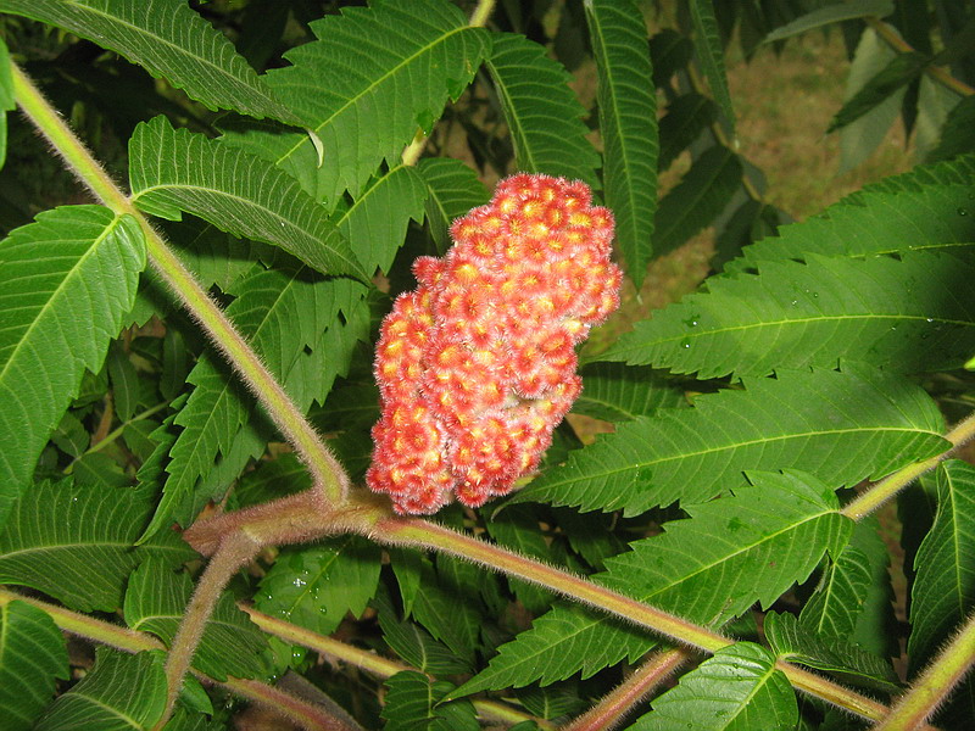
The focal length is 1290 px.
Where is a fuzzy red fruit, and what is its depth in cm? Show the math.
Pixel: (490, 344)
Edges: (405, 512), (573, 183)
Apparent size = sqrt((573 - 405)**2 + (512 - 183)**2) = 369 px
Physical size ~ 10.2 cm
Depth = focal length * physical size / apparent size = 1290 * 10.2 / 369 = 35.7 cm
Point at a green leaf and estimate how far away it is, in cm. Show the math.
Pixel: (750, 437)
Edges: (516, 496), (932, 405)
Apparent size = sqrt((932 - 516)**2 + (496 - 405)**2) = 426 px
Physical size ~ 12.3 cm
Depth = focal length * physical size / apparent size = 1290 * 12.3 / 426 = 37.2 cm
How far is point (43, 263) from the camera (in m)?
0.296
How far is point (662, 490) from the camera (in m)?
0.371
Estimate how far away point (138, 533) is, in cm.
39.1
